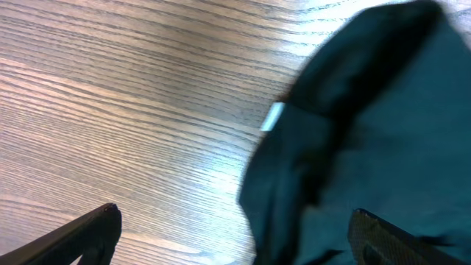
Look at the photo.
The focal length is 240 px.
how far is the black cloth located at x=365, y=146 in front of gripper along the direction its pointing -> approximately 3.6 in
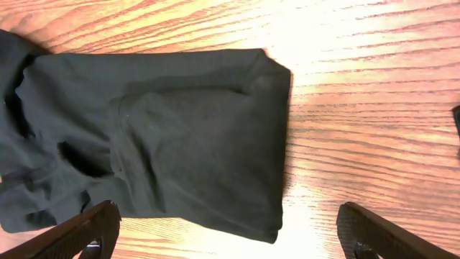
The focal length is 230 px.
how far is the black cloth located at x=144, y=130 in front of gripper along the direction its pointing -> approximately 6.2 in
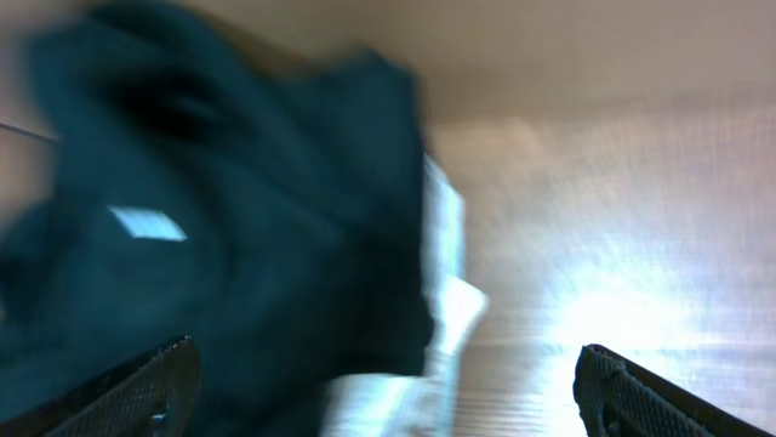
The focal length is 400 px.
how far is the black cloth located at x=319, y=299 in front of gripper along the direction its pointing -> approximately 4.4 in
